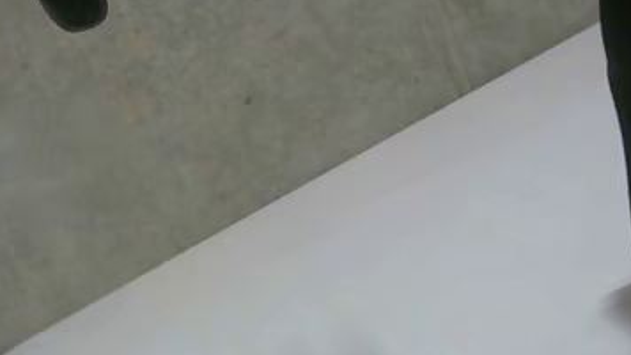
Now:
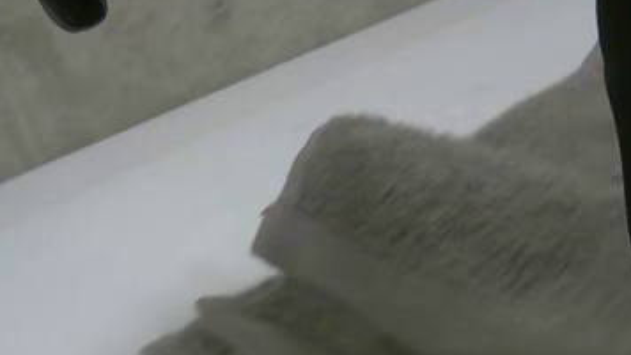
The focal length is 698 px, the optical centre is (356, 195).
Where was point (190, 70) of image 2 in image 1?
out of view
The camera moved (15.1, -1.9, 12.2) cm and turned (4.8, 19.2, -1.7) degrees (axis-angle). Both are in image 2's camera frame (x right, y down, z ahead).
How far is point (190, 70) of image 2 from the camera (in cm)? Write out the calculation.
In image 1: out of view, so can't triangulate
Depth by eye ~ 67.9 cm
